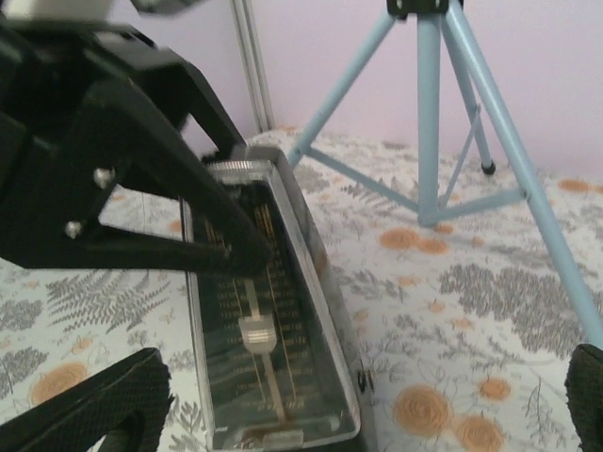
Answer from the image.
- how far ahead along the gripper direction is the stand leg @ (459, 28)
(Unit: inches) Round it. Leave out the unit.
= 10
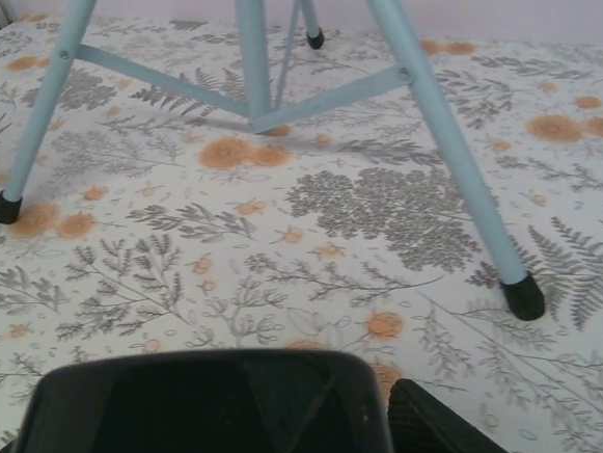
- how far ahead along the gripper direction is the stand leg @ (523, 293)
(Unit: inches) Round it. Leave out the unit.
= 6
